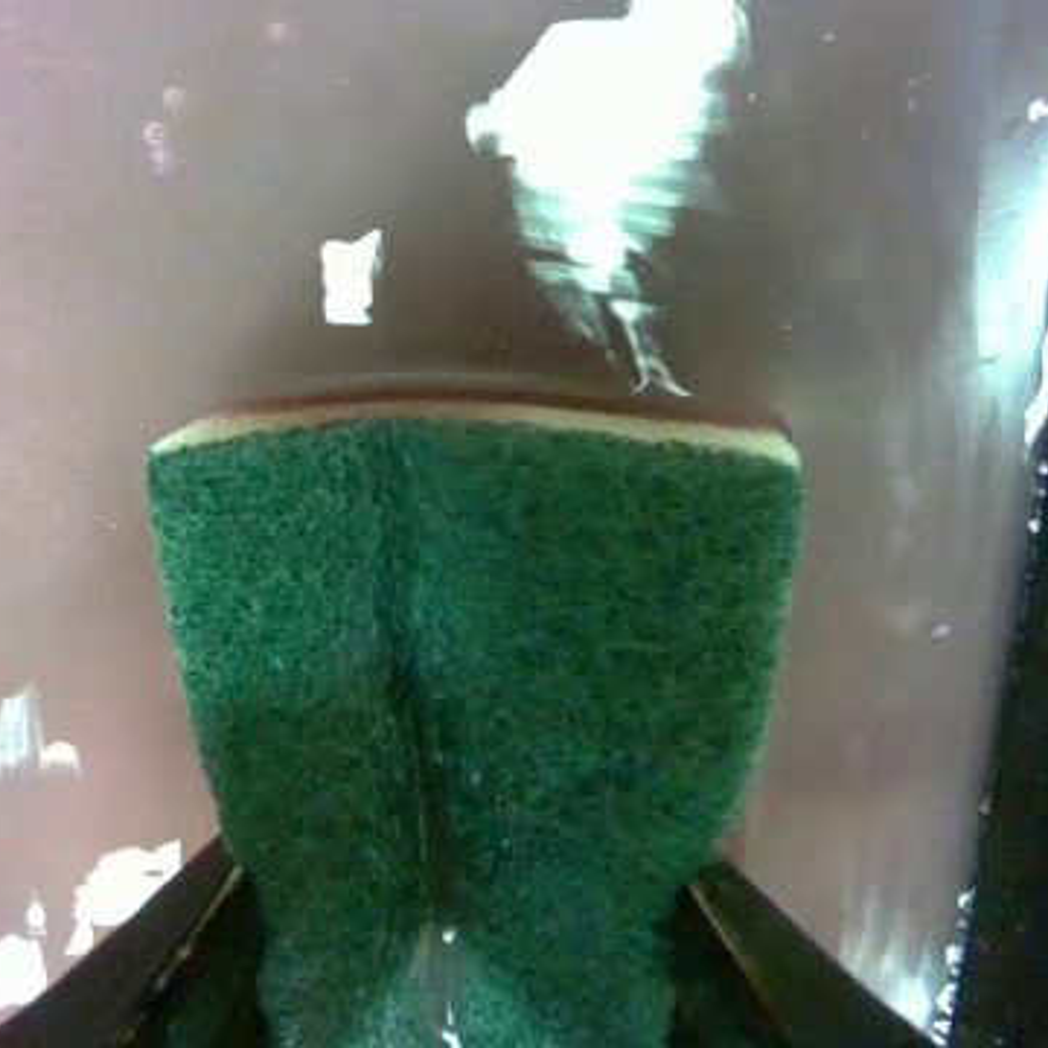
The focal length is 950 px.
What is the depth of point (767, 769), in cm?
10.7
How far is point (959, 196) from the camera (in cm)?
9.4
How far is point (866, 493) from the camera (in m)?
0.10
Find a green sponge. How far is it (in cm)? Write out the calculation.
Position in the image: (475, 572)
Endpoints: (193, 717), (767, 717)
Span in the image = 767 - 193 = 574 px
Actual span ~ 4.9 cm
Depth = focal length * actual span / span in the image = 950 * 4.9 / 574 = 8.1 cm
